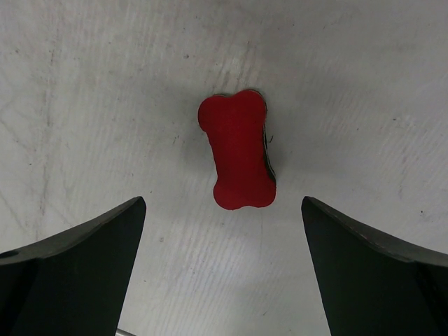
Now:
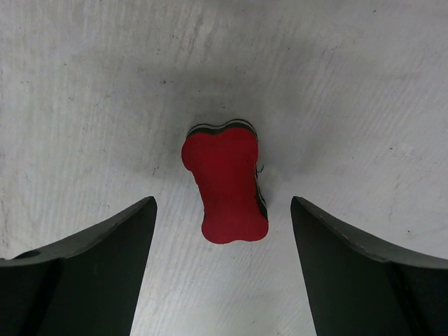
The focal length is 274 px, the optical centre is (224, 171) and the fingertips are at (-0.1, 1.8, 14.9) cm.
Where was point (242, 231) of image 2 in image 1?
[251, 196]
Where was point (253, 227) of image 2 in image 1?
[261, 192]
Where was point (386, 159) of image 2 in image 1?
[391, 131]
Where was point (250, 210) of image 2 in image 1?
[259, 174]
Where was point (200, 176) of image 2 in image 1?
[213, 136]
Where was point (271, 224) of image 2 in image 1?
[280, 191]
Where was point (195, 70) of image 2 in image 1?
[214, 45]
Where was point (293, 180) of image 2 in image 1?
[301, 150]
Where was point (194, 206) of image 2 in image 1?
[209, 176]
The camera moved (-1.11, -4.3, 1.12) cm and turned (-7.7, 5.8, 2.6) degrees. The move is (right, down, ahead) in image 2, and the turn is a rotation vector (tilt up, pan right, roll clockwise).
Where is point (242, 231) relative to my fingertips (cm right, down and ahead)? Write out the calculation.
In image 1: (251, 196)
Lens distortion: small
With the camera's turn undone = (251, 196) rotated by (7.7, -5.8, -2.6) degrees = (223, 158)
Parallax in y = 158 − 231 = -73 px
Pixels from centre = 158 − 171 = -13 px
Depth = (focal length × move down − pixels from centre × move ahead) ÷ parallax = (274 × (-4.3) − (-13) × 1.12) ÷ (-73) = (-1178.2 − (-14.56)) ÷ (-73) = -1163.64 ÷ (-73) = 15.9 cm
Right of the camera = (x − centre x) × depth ÷ focal length = (242 − 224) × 15.9 ÷ 274 = 1.0 cm
Down from the camera = (y − centre y) × depth ÷ focal length = (231 − 171) × 15.9 ÷ 274 = 3.5 cm
From the fingertips = (right, down, depth) − fingertips = (1.0, 3.5, 15.9) − (-0.1, 1.8, 14.9) = (1.1, 1.7, 1.0) cm
Would the fingertips close on that exact spot? no
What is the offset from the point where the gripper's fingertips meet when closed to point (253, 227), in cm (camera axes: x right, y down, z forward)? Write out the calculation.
In image 1: (261, 192)
Lens distortion: small
With the camera's turn undone = (261, 192) rotated by (7.7, -5.8, -2.6) degrees = (233, 154)
Parallax in y = 154 − 227 = -73 px
Pixels from centre = 154 − 171 = -17 px
Depth = (focal length × move down − pixels from centre × move ahead) ÷ parallax = (274 × (-4.3) − (-17) × 1.12) ÷ (-73) = (-1178.2 − (-19.04)) ÷ (-73) = -1159.16 ÷ (-73) = 15.9 cm
Right of the camera = (x − centre x) × depth ÷ focal length = (253 − 224) × 15.9 ÷ 274 = 1.7 cm
Down from the camera = (y − centre y) × depth ÷ focal length = (227 − 171) × 15.9 ÷ 274 = 3.2 cm
From the fingertips = (right, down, depth) − fingertips = (1.7, 3.2, 15.9) − (-0.1, 1.8, 14.9) = (1.8, 1.4, 1.0) cm
Would the fingertips close on that exact spot? maybe
